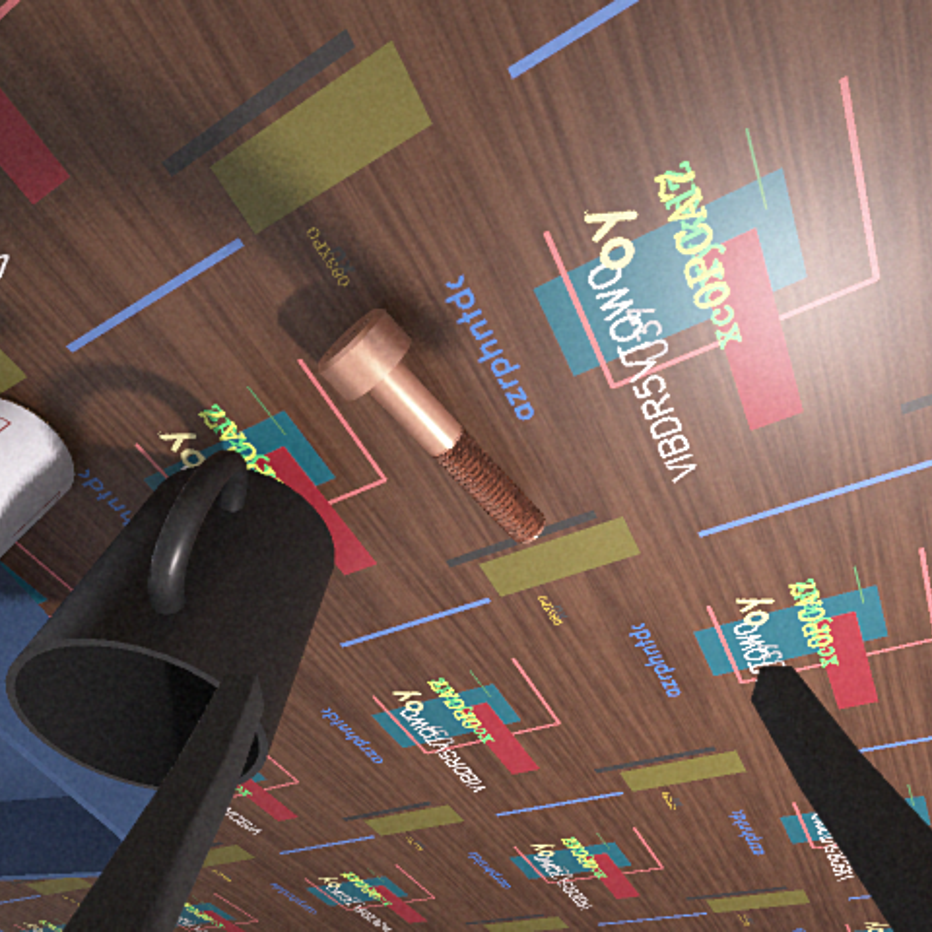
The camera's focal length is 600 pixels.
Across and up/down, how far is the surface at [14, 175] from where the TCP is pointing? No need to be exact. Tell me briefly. 153 mm to the left and 97 mm up.
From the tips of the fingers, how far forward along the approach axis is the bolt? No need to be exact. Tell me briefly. Roughly 98 mm.
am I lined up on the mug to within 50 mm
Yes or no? no
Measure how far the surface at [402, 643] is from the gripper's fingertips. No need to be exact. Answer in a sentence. I estimate 189 mm.
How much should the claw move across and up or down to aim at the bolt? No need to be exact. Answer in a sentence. Shift 21 mm to the left and 22 mm up.
